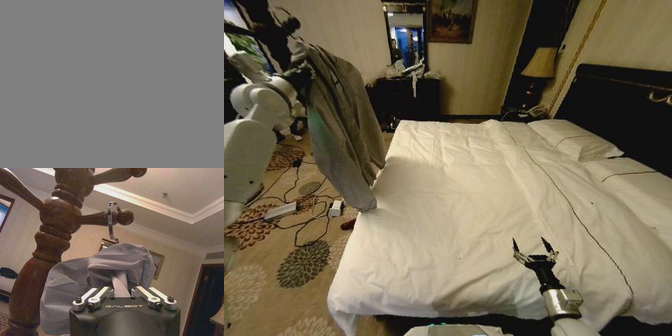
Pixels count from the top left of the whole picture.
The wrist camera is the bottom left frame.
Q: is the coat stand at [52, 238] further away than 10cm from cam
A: yes
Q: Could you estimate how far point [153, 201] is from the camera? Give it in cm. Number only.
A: 240.6
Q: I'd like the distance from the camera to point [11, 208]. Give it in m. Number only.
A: 3.340
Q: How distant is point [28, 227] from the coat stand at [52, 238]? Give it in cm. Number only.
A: 363.5
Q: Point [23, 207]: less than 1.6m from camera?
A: no
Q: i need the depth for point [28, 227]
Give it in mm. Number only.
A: 3308
